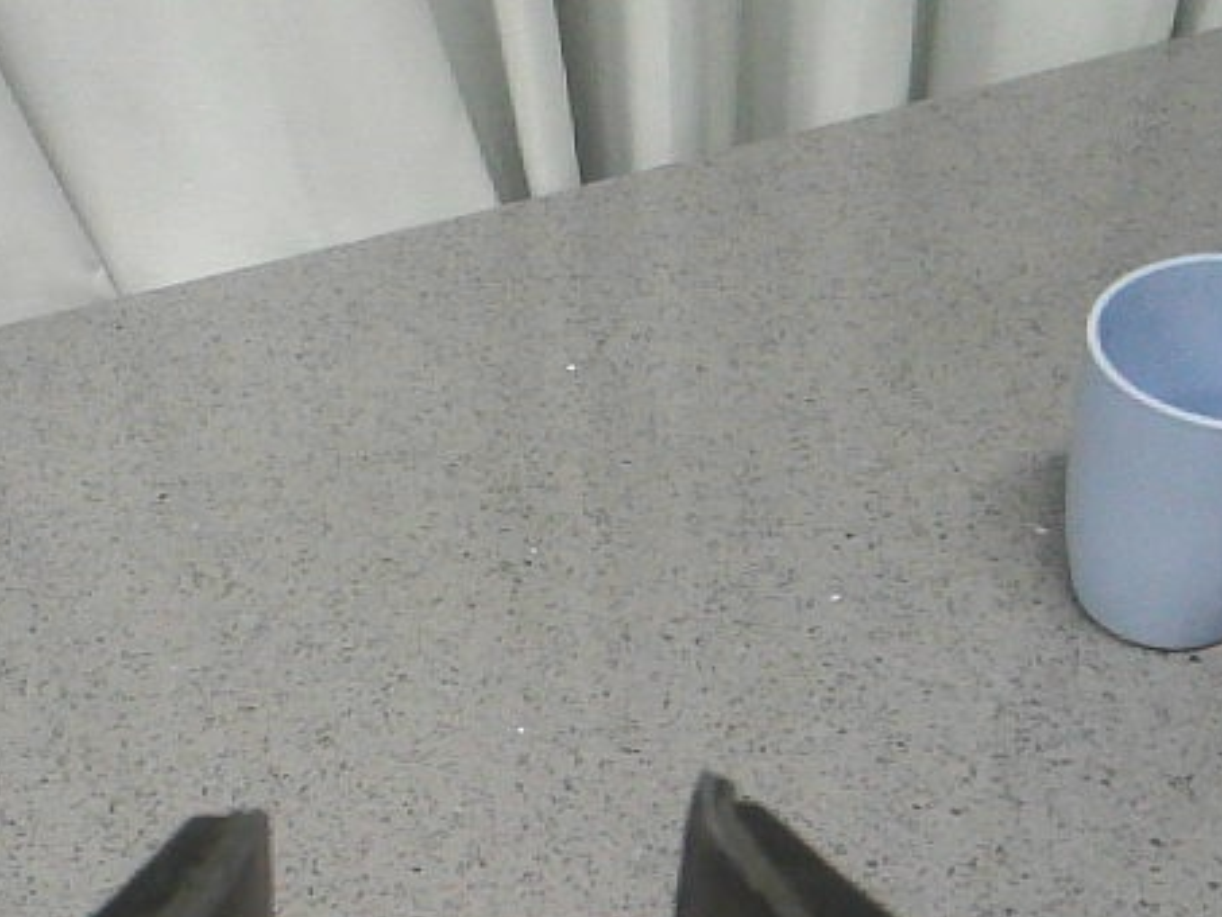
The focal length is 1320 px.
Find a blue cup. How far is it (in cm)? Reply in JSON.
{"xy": [1193, 481], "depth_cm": 35.6}
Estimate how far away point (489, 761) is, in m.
0.436
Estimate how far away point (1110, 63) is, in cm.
66.2
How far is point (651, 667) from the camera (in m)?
0.452
